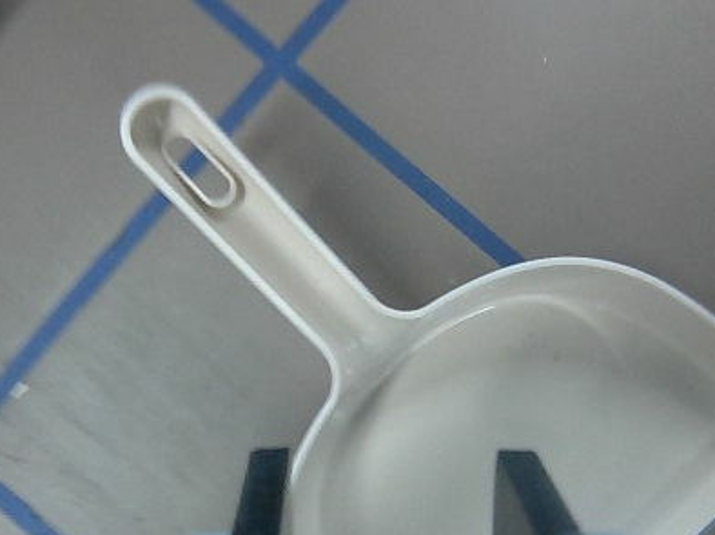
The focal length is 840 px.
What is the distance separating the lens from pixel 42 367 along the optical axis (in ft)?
1.241

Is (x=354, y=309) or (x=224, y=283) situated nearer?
(x=354, y=309)

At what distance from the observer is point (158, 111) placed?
38.7 cm

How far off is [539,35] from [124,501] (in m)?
0.288

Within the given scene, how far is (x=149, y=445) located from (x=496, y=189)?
0.647 ft

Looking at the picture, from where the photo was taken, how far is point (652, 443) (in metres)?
0.378

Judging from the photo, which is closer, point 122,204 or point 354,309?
point 354,309

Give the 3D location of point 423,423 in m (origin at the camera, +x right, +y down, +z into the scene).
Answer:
(0.030, 0.070, 0.376)

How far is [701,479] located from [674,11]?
216 millimetres

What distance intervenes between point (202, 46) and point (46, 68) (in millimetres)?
74

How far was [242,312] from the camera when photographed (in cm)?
38.4

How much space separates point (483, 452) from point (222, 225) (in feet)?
0.508

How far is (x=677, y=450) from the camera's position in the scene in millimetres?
377

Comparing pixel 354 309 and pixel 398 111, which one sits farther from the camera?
pixel 398 111

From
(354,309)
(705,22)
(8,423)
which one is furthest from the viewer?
(705,22)

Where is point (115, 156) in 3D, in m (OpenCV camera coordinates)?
(-0.112, -0.051, 0.388)

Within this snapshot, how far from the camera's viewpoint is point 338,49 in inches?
15.64

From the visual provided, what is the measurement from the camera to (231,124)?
1.281 feet

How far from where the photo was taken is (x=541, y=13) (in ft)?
1.318

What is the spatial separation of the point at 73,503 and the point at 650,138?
1.025 feet

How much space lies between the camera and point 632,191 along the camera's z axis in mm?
393

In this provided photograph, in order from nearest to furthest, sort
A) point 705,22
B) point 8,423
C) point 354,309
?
point 354,309 → point 8,423 → point 705,22

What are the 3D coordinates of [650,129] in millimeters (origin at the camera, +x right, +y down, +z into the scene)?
(135, -64, 397)
